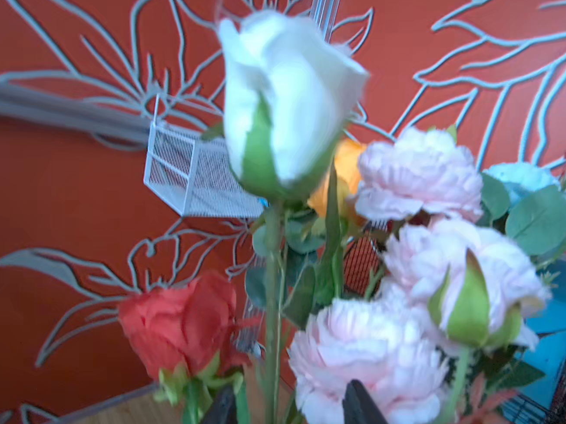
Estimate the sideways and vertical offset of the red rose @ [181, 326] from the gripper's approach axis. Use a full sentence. In the end effector's frame, pointing the fingers straight at the red rose @ [181, 326] calls for a shift of 5.7cm to the left and 2.6cm down.
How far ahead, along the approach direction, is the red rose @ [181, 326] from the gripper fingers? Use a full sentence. Only counting the approach direction, the red rose @ [181, 326] is forward of the fingertip plane by 5.6cm.
